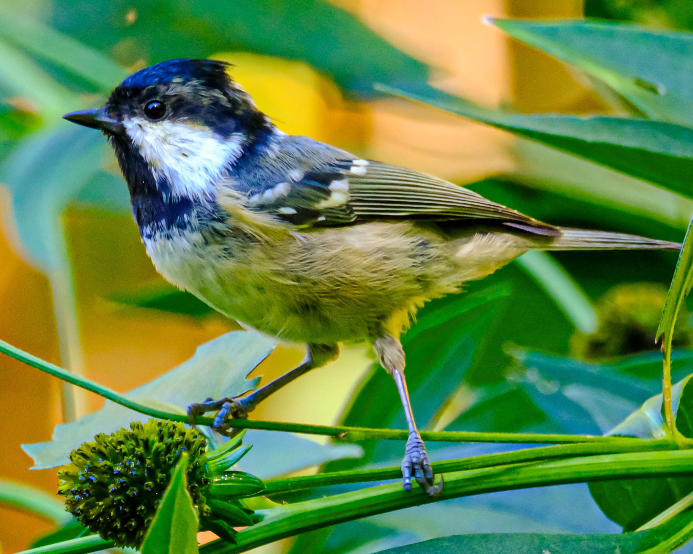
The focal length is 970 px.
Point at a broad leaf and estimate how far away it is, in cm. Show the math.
Pixel: (194, 386)
Endpoints: (22, 447), (357, 447)
Size in pixels = 357 - 22 = 335 px
True size ≈ 5.6 cm
Distance from the camera = focal length · true size / size in pixels = 970 · 5.6 / 335 = 16.2 cm
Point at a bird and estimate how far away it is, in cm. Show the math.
Pixel: (304, 229)
Endpoints: (67, 117), (678, 246)
Size in pixels = √((678 - 67)² + (246 - 117)²) = 624 px
True size ≈ 12.2 cm
Distance from the camera = focal length · true size / size in pixels = 970 · 12.2 / 624 = 19.0 cm
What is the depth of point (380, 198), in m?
0.20
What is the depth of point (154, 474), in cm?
12.9
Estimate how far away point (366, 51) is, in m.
0.25
